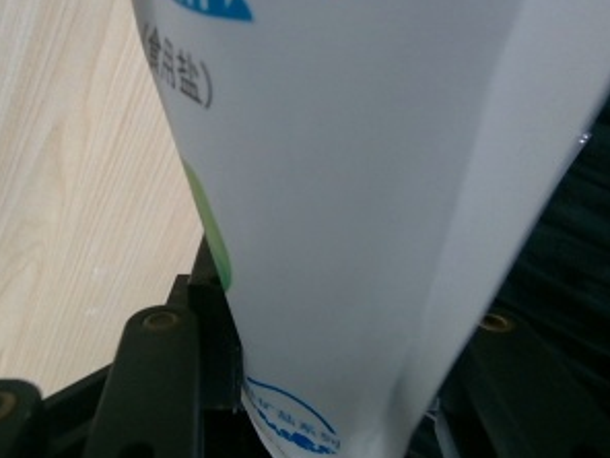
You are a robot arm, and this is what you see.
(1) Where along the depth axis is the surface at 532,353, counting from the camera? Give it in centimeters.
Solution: The camera is 6.8 cm from the surface at 532,353.
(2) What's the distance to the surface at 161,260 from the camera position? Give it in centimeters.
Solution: About 41.6 cm from the camera.
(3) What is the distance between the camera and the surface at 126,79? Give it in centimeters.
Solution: I'd estimate 24.6 cm.
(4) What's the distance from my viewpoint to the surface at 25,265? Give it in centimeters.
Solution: Estimated at 24.5 cm.
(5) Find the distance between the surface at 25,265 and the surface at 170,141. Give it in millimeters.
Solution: roughly 131 mm
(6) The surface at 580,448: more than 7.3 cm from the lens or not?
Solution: no
